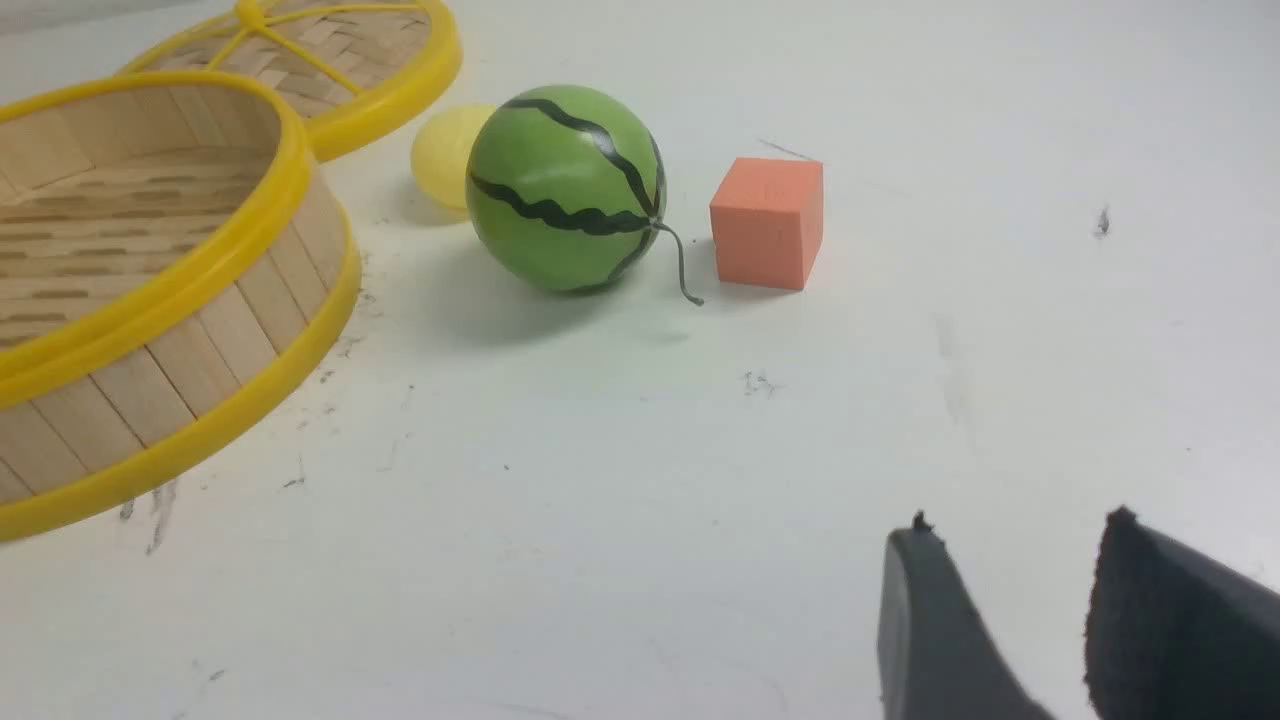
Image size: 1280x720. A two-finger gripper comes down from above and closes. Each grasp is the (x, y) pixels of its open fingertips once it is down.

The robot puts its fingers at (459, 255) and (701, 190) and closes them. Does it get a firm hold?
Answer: No

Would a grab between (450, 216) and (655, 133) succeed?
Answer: Yes

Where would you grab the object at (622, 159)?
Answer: [[449, 206], [677, 153]]

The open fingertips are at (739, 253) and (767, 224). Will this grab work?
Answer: No

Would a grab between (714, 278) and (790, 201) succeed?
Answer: Yes

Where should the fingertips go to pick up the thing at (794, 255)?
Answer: [[703, 234], [844, 248]]

